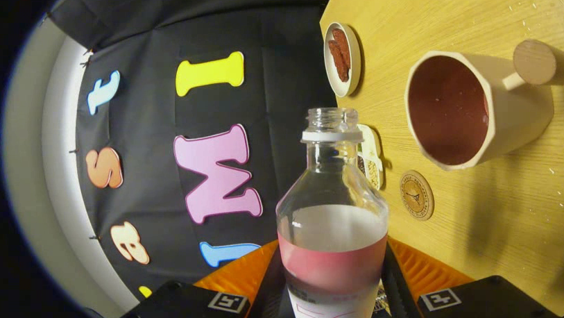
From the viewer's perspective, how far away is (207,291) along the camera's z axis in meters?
0.08

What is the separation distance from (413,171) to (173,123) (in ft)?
2.68

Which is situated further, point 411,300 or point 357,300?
point 357,300

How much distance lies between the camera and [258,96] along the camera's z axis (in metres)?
0.80

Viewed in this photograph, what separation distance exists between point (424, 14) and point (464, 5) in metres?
0.09

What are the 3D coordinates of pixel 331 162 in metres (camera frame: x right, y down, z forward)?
(0.024, 0.002, 0.109)

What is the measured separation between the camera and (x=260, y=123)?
791 mm

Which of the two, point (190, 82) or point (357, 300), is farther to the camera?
point (190, 82)

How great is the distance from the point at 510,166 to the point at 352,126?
8.11 inches

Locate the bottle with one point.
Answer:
(332, 223)

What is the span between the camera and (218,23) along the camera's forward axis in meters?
0.81

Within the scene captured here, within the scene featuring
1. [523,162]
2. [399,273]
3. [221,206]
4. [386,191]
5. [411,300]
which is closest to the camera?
[411,300]

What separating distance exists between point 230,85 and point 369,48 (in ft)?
1.78

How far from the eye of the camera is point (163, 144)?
2.625 feet

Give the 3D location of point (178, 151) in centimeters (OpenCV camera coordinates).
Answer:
(-39.1, -2.6, 79.1)

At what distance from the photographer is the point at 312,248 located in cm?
9.9

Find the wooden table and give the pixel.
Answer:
[552, 202]

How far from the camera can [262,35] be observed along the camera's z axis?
0.81 meters

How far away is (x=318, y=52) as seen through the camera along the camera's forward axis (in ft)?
2.62
